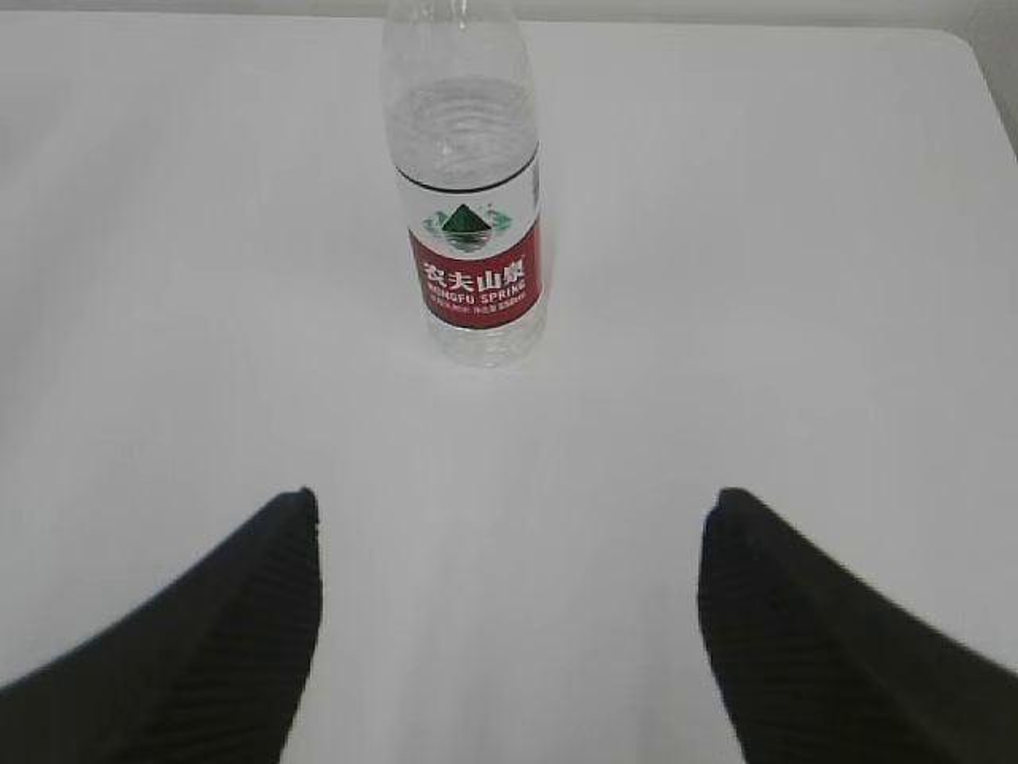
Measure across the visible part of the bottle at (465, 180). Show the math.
Physical span ~ 5.9 cm
Edges: (400, 187), (538, 173)
Apparent span = sqrt((538 - 400)**2 + (187 - 173)**2) = 139 px
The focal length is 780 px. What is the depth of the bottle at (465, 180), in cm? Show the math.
Distance = focal length * physical span / apparent span = 780 * 5.9 / 139 = 33.1 cm
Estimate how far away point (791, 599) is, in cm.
8.8
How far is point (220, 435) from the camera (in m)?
0.399
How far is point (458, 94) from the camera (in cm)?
30.0
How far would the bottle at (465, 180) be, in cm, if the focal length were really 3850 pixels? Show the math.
Distance = focal length * physical span / apparent span = 3850 * 5.9 / 139 = 163.4 cm
